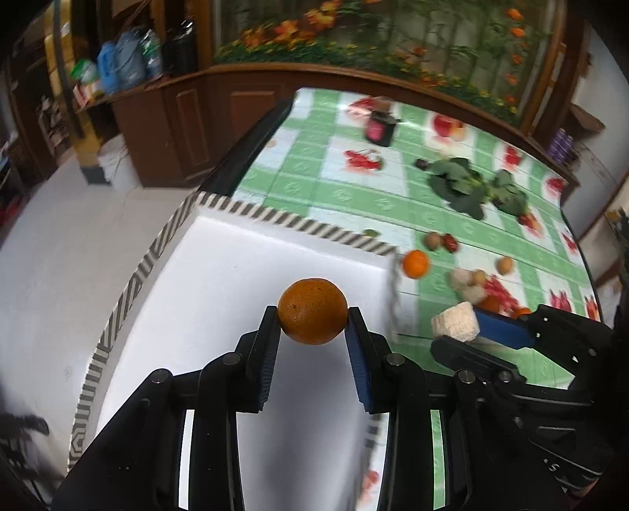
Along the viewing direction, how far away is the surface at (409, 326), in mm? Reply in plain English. Roughly 221 mm.
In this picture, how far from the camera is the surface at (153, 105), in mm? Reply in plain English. It's 872 mm away.
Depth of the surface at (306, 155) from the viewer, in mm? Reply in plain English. It's roughly 368 mm from the lens.
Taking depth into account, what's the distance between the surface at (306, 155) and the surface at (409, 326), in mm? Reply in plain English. Estimated: 294 mm.
